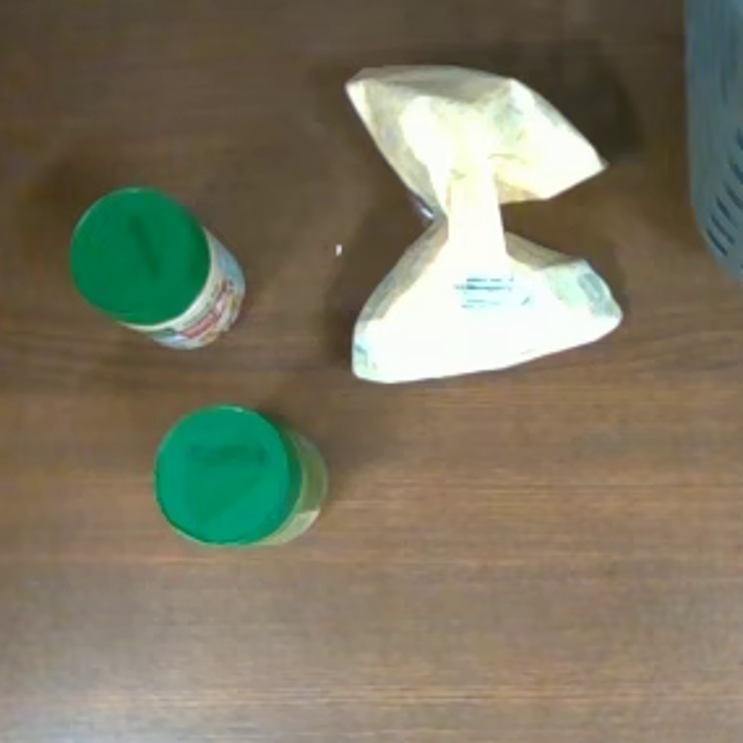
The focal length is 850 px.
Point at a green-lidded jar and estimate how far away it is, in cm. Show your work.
Location: (238, 465)
Opposite edges: (242, 410), (242, 546)
Span in pixels = 546 - 410 = 136 px
Actual span ~ 6.2 cm
Distance = focal length * actual span / span in pixels = 850 * 6.2 / 136 = 38.8 cm
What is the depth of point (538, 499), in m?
0.451
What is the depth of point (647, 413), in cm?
45.1
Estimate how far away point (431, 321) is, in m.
0.429
